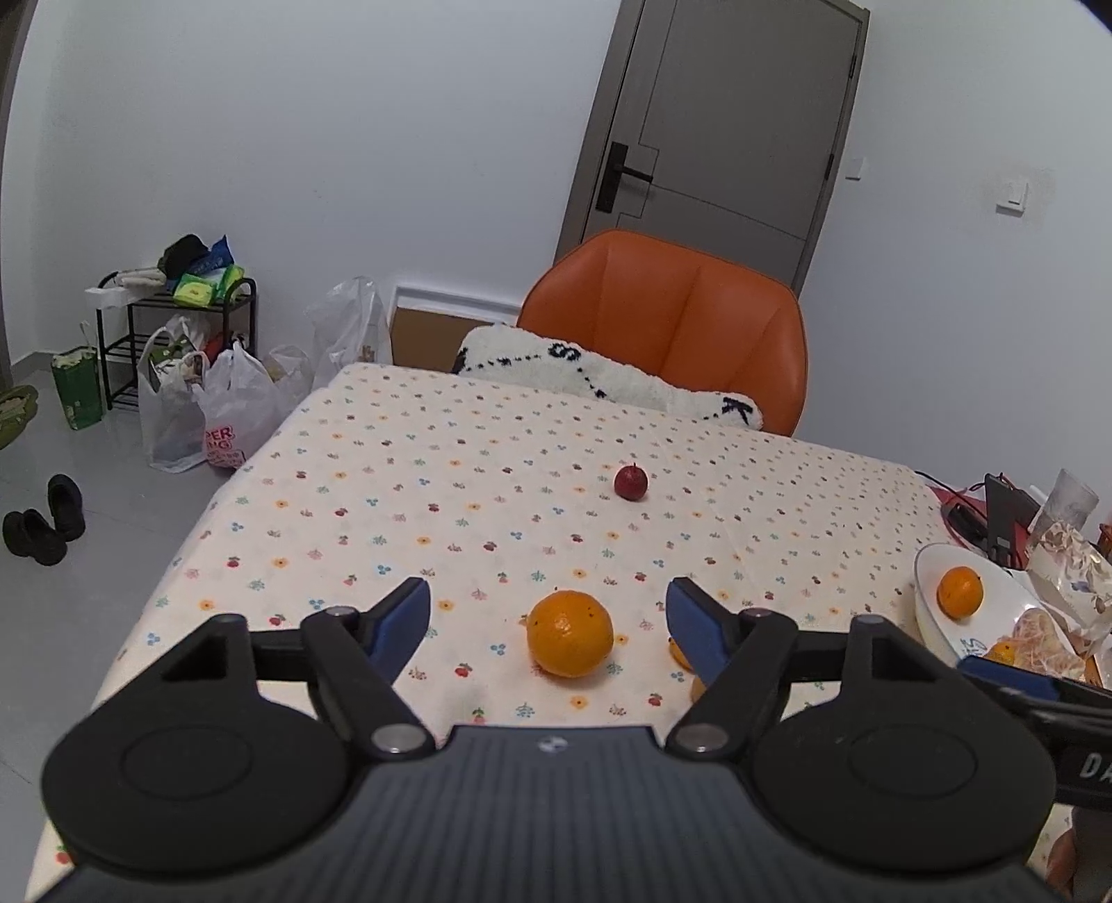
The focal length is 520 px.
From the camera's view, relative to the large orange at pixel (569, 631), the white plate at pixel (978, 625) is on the right.
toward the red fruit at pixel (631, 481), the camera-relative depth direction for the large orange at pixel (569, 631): farther
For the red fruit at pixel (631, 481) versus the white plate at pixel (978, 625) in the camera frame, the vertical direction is up.
